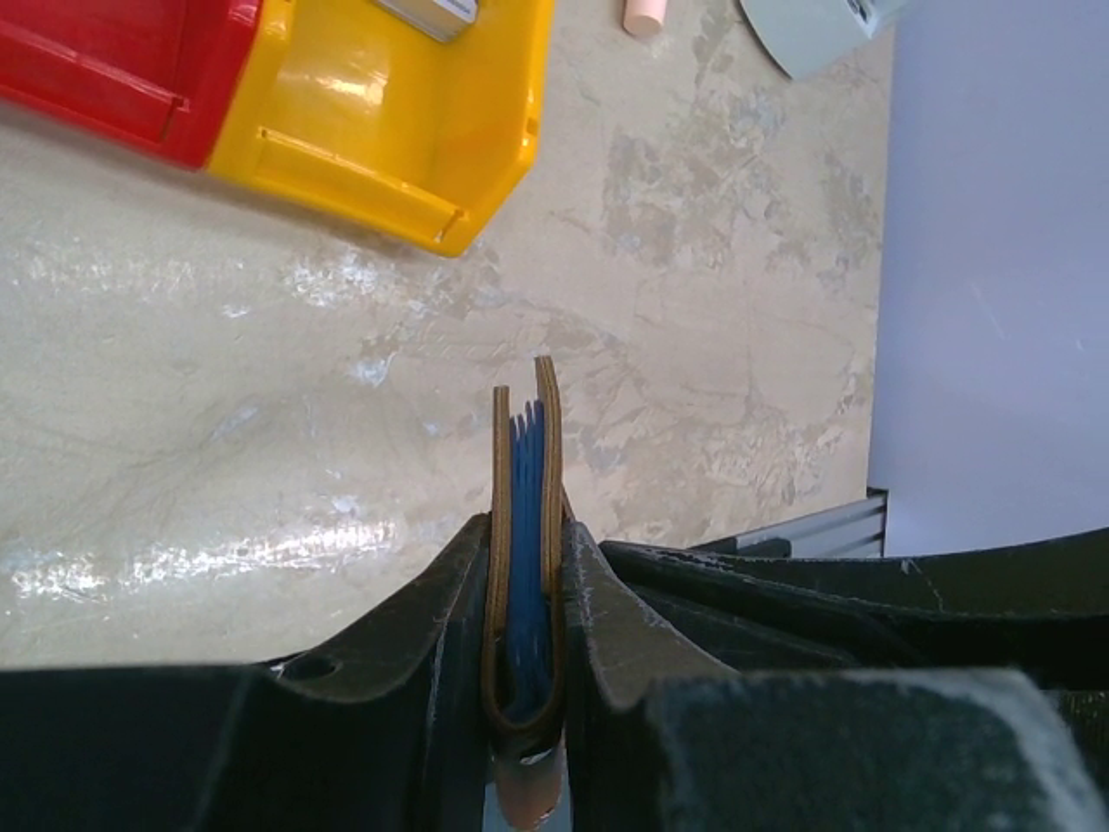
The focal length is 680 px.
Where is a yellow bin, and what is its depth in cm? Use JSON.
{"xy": [390, 129], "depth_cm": 33.7}
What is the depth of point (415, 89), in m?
0.344
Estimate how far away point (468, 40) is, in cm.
33.8
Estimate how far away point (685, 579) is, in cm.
15.2
